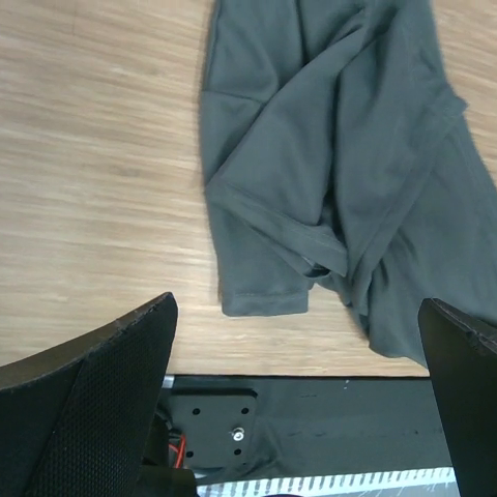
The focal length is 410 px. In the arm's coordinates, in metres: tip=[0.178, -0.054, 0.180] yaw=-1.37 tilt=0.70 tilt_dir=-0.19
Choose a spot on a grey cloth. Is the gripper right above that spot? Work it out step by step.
Grey cloth: pixel (349, 185)
Spot straight below the gripper: (237, 227)
Error right in the picture ≈ 0.078 m
Error up in the picture ≈ 0.029 m
Picture right, in the arm's axes = (cos(yaw), sin(yaw)) = (cos(-1.37), sin(-1.37)) = (0.199, -0.980)
Picture up, in the arm's axes = (-sin(yaw), cos(yaw)) = (0.980, 0.199)
Move = error right × picture right + error up × picture up = 0.078 × (0.199, -0.980) + 0.029 × (0.980, 0.199) = (0.044, -0.071) m
Goal = tip + move = (0.178, -0.054) + (0.044, -0.071) = (0.222, -0.125) m
Length of the move = √(0.044² + (-0.071)²) = 0.084 m
Lined up (within 0.02 m)? 0.084 ≥ 0.02, so no
